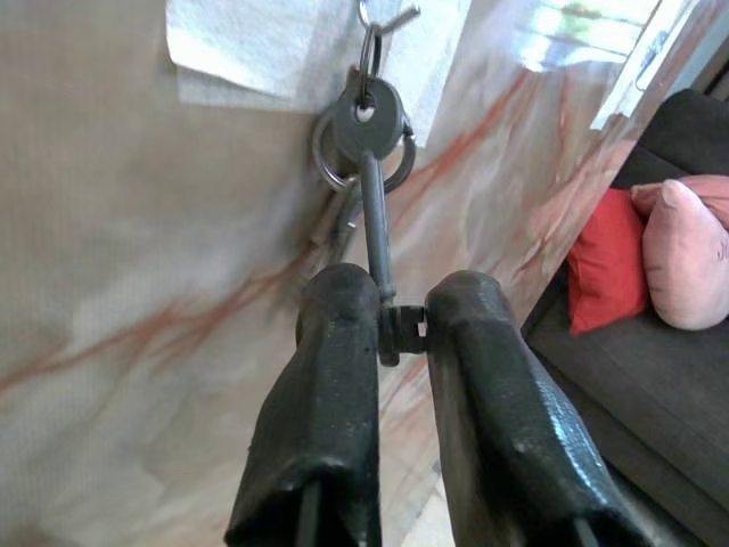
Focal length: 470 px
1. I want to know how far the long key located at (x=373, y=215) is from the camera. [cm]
11.6 centimetres
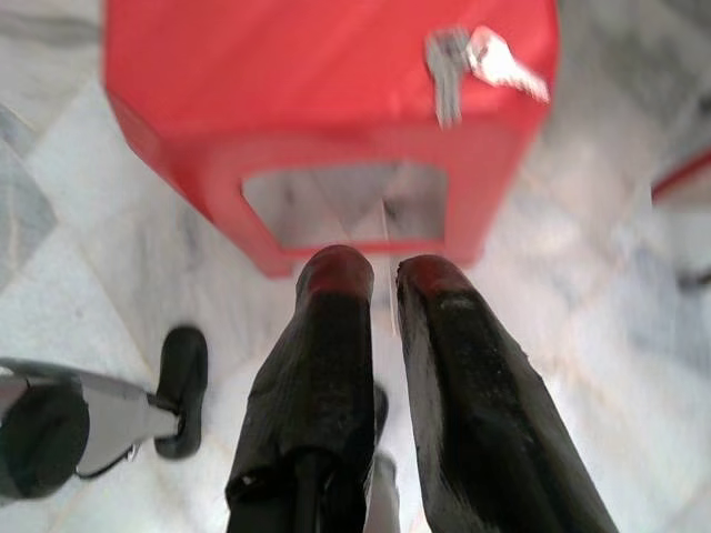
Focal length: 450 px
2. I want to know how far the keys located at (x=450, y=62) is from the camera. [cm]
24.4 centimetres
